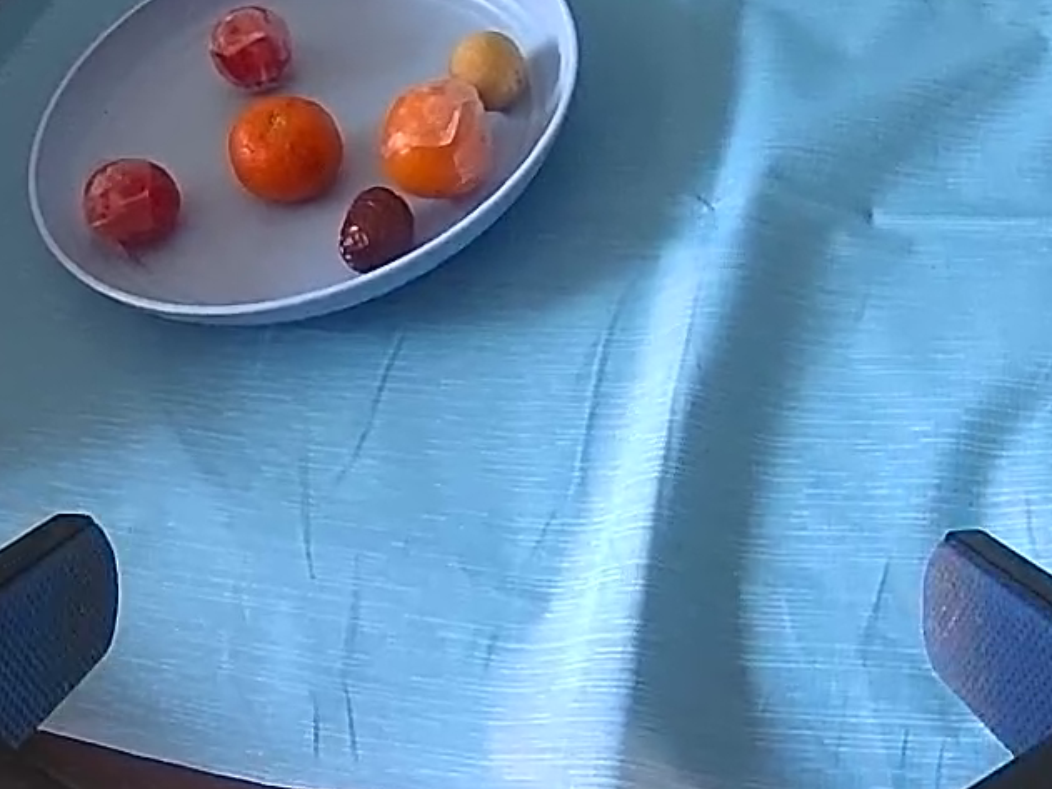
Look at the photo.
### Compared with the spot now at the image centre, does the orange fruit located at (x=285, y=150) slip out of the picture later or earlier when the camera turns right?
earlier

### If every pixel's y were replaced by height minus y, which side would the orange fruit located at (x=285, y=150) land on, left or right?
left

